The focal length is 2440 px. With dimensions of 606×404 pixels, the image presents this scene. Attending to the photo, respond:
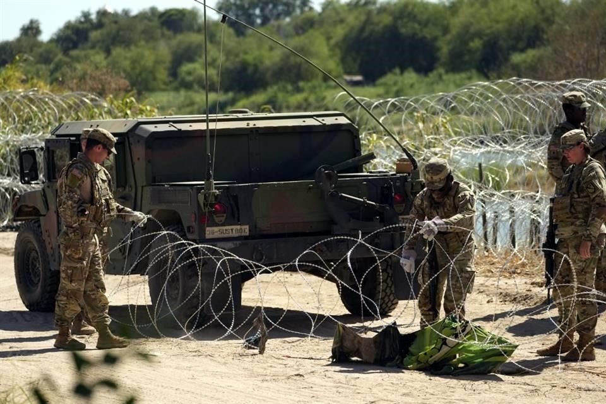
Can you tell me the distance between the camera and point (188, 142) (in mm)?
20906

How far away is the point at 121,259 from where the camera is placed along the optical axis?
20.9 m

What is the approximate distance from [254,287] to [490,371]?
10666 millimetres

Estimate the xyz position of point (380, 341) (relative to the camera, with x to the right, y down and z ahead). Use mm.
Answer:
(527, 942, 16516)

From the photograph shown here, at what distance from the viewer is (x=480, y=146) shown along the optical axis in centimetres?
2936

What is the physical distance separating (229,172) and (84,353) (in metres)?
14.2

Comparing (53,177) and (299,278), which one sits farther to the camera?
(299,278)

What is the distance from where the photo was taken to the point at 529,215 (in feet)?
83.3

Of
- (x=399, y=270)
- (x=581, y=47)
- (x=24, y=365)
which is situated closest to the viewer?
(x=24, y=365)

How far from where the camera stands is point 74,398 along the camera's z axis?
7207 millimetres

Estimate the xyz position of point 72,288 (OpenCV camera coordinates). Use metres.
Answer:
(-1.69, 0.63, 17.87)

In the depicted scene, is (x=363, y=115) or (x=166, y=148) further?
(x=363, y=115)

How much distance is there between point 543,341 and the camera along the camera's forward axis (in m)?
18.8

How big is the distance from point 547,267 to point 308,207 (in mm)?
2261

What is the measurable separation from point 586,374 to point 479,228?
486 inches

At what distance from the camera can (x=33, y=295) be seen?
22.6 metres

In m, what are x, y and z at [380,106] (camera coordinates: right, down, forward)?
(1.01, -1.25, 31.98)

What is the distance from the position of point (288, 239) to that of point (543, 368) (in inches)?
145

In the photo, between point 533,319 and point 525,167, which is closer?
point 533,319

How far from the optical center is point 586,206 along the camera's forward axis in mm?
16594

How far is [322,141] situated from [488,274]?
502 centimetres

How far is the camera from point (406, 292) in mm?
20672

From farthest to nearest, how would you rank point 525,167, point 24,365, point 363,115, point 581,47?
point 581,47
point 363,115
point 525,167
point 24,365
